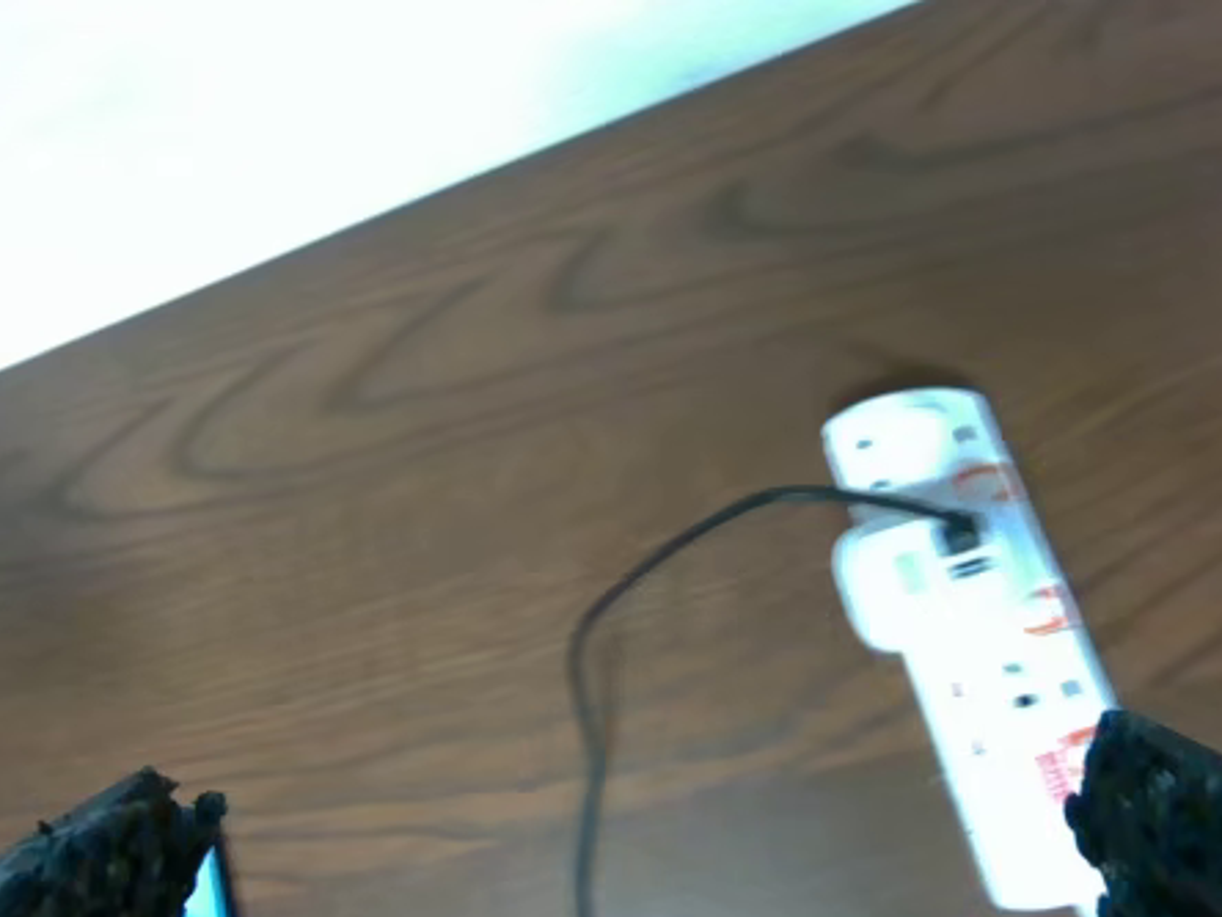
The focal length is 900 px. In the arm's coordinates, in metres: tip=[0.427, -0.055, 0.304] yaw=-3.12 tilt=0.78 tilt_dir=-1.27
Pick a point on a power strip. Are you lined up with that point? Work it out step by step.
Power strip: pixel (970, 609)
Spot straight below the gripper: (794, 795)
Gap right in the image ≈ 0.071 m
Gap up in the image ≈ 0.065 m
Image right, in the arm's axes = (cos(yaw), sin(yaw)) = (cos(-3.12), sin(-3.12)) = (-1.000, -0.022)
Image up, in the arm's axes = (-sin(yaw), cos(yaw)) = (0.022, -1.000)
Move = gap right × image right + gap up × image up = 0.071 × (-1.000, -0.022) + 0.065 × (0.022, -1.000) = (-0.070, -0.067) m
Target = tip + move = (0.427, -0.055) + (-0.070, -0.067) = (0.357, -0.122) m
Distance to move = √((-0.070)² + (-0.067)²) = 0.097 m
Lined up (within 0.02 m)? 0.097 ≥ 0.02, so no
